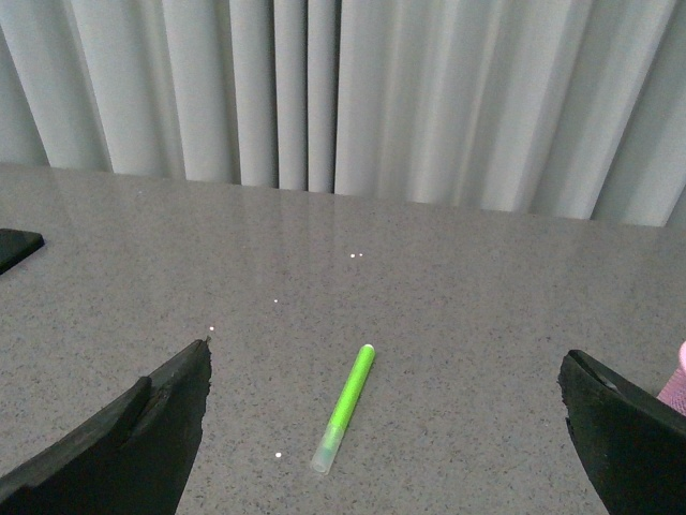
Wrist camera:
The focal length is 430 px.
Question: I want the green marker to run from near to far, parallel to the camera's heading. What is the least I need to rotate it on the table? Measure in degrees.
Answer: 19 degrees.

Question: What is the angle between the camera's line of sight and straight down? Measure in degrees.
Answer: 58 degrees.

